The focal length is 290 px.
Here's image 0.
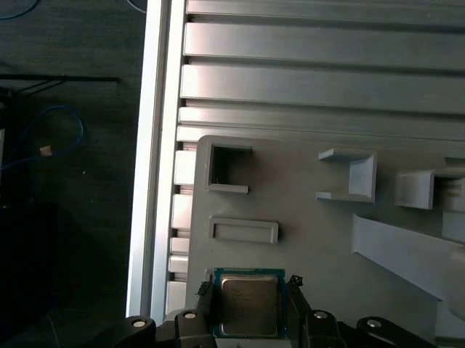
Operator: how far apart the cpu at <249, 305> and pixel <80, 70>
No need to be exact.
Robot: approximately 129 cm
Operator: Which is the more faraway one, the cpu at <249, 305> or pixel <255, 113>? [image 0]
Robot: pixel <255, 113>
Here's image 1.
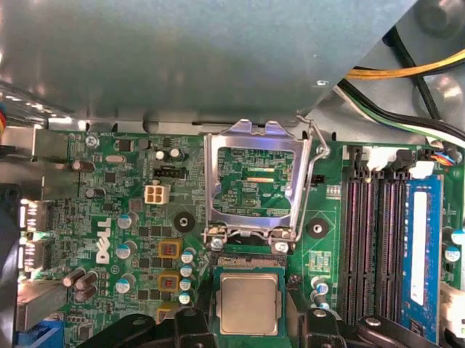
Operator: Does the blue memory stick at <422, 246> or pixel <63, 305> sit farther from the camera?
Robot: pixel <63, 305>
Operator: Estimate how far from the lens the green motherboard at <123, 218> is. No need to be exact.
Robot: approximately 16 cm
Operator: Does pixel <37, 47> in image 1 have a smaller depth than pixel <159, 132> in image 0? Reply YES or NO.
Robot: YES
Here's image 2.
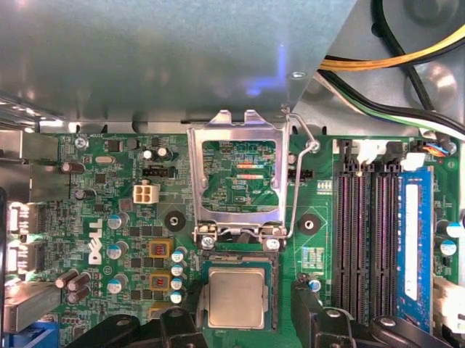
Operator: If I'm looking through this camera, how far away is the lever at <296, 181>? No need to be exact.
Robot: approximately 14 cm
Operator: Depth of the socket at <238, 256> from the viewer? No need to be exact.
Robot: approximately 16 cm
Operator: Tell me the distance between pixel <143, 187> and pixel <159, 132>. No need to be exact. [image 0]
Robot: approximately 5 cm
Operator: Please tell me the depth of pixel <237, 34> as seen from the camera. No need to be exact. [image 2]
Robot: approximately 7 cm
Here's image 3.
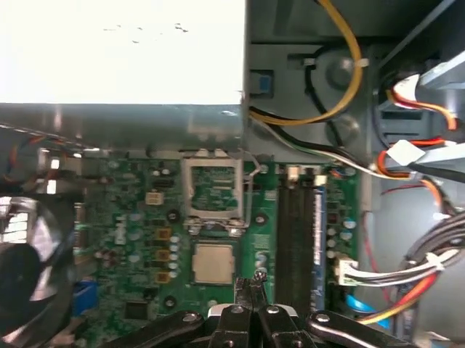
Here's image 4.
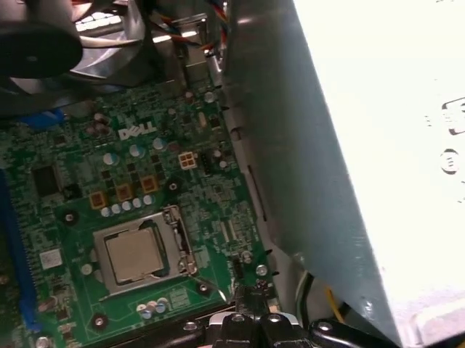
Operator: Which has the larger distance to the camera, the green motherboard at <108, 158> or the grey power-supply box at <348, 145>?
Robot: the green motherboard
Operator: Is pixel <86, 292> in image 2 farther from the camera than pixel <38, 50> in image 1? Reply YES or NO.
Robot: YES
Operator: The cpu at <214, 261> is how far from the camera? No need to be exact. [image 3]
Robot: approximately 24 cm
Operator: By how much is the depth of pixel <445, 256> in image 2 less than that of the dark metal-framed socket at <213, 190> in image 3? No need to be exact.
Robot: 10 cm
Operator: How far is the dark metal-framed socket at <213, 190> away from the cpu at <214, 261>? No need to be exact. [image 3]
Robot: approximately 6 cm
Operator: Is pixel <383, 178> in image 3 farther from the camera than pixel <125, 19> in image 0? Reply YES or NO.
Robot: NO
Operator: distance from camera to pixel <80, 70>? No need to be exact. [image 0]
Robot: approximately 116 cm
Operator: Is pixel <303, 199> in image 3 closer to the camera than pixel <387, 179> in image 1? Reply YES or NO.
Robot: NO
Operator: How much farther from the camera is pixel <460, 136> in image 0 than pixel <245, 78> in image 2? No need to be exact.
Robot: 16 cm
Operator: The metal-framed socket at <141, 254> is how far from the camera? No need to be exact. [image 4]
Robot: approximately 20 cm
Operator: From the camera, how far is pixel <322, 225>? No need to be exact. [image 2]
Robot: approximately 16 cm
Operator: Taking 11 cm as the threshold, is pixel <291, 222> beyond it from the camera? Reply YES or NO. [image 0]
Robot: YES
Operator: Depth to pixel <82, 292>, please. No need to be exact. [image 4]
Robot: approximately 20 cm
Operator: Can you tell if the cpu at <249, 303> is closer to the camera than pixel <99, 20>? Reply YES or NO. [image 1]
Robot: NO
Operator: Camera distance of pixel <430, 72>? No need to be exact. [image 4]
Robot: approximately 7 cm
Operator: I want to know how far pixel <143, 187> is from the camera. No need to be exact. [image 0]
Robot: approximately 27 cm
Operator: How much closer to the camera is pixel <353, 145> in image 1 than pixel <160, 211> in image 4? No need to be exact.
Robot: 5 cm
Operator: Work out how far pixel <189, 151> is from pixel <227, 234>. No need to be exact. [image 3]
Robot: approximately 8 cm
